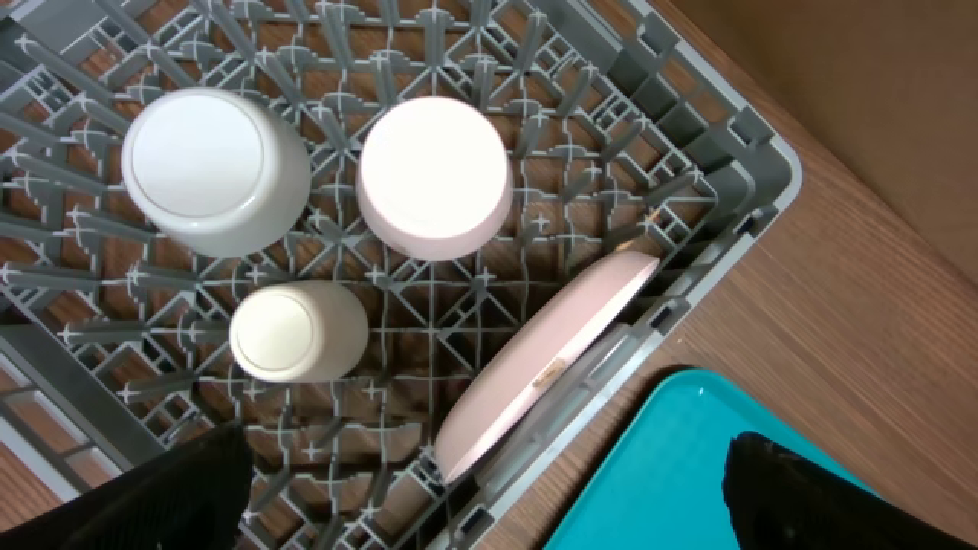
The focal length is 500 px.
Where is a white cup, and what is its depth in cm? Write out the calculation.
Position in the image: (216, 158)
Edge pixels: (171, 236), (258, 106)
Span in the image = sqrt((258 - 171)^2 + (236 - 106)^2) = 156 px
Physical span: about 10.0 cm
Distance from the camera = focal length * physical span / span in the image = 500 * 10.0 / 156 = 32.1 cm
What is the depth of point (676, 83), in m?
0.386
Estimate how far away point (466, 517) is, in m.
0.320
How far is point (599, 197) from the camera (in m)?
0.428
